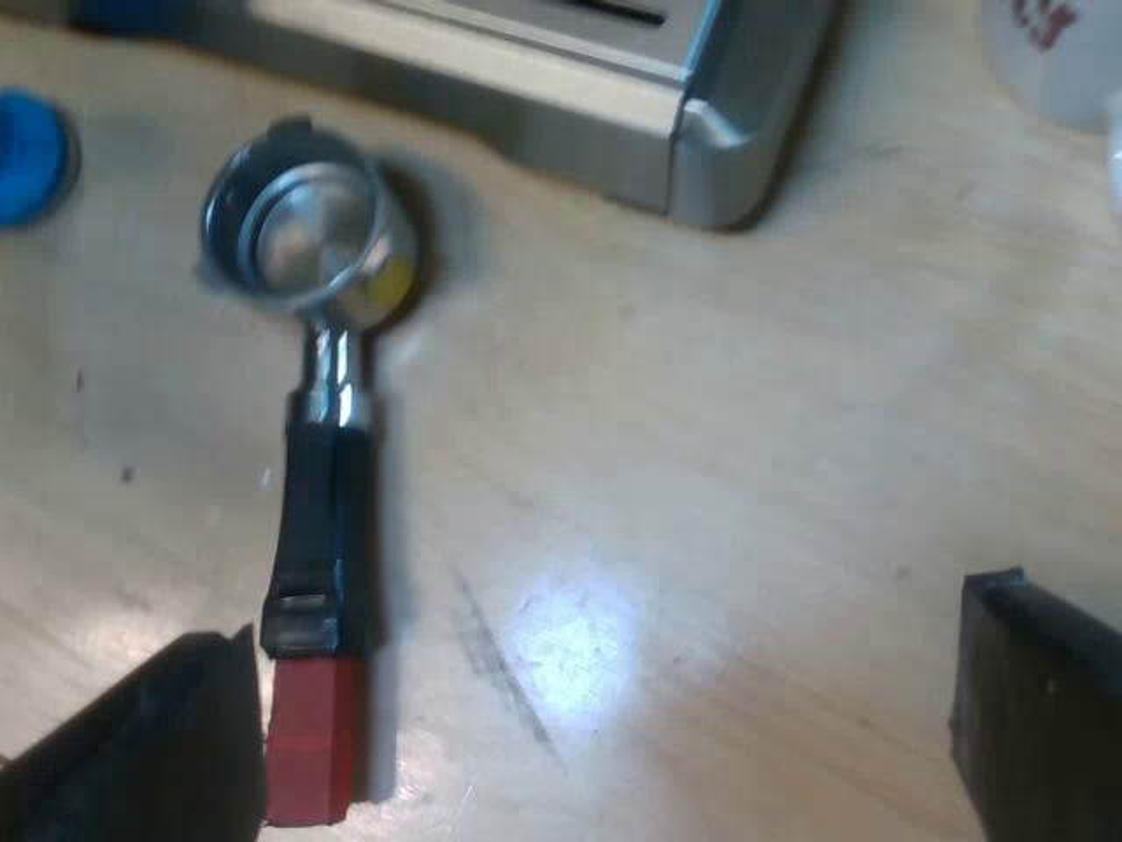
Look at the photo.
Give the 3D distance separating the dark handle at (325, 511) and the espresso machine at (596, 79).
Options: 147 mm | 47 mm | 83 mm | 261 mm
Answer:
147 mm
how long is the dark handle
Options: 44 mm | 69 mm
Answer:
69 mm
the dark handle how wide
Options: 43 mm | 61 mm | 30 mm
Answer:
30 mm
For my depth test, please say which of the blue tamper and the espresso machine is the farther object.
Options: the blue tamper | the espresso machine
Answer:
the blue tamper
